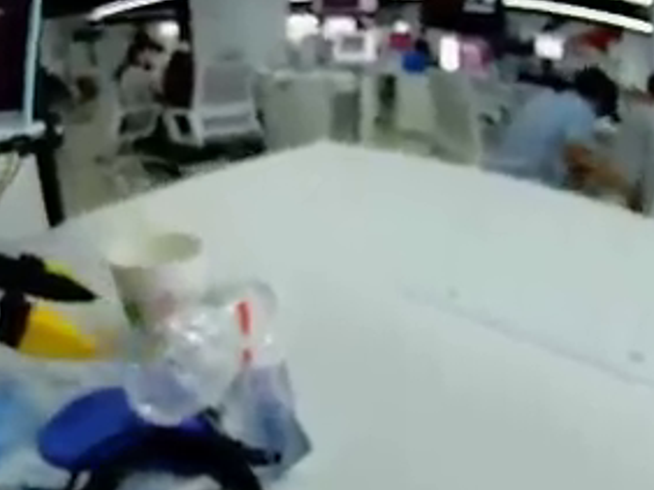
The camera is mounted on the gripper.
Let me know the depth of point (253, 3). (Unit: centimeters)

Estimated at 521.4 cm.

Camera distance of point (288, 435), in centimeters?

It's about 25.5 cm away.

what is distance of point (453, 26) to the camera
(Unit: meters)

3.113 m, roughly.

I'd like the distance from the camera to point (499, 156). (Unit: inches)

About 86.5 in.

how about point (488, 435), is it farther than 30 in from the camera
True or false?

False

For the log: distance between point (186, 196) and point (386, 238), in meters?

About 0.324 m, straight-line.

